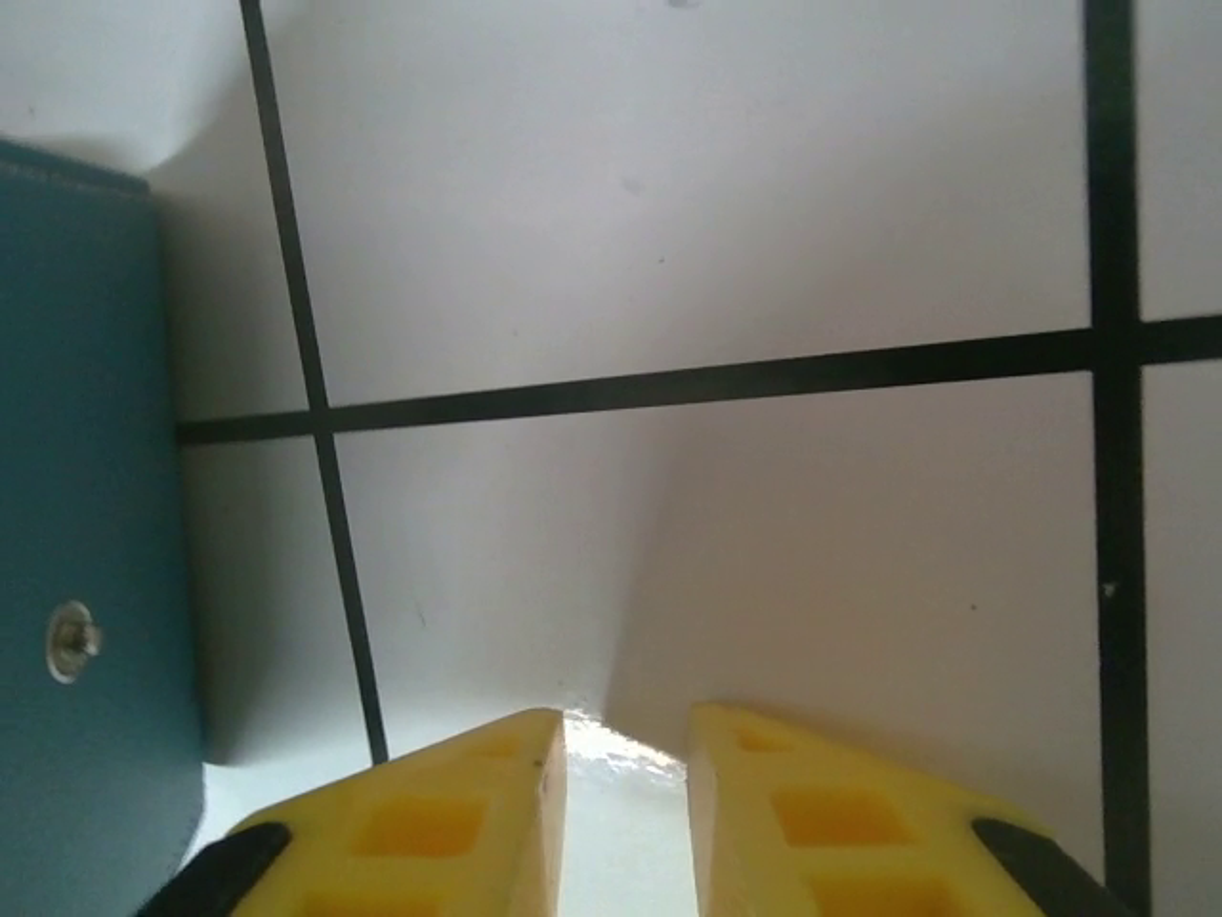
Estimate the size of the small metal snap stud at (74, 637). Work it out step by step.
Physical size ≈ 1.1 cm
Edges: (74, 602), (74, 682)
Apparent size = 682 - 602 = 80 px
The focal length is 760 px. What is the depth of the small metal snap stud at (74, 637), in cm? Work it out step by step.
Depth = focal length × physical size / apparent size = 760 × 1.1 / 80 = 10.5 cm
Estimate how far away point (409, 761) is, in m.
0.076
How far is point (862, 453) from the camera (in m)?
0.079
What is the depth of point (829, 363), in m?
0.079
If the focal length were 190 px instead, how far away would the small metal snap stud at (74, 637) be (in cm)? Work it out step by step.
Depth = focal length × physical size / apparent size = 190 × 1.1 / 80 = 2.6 cm
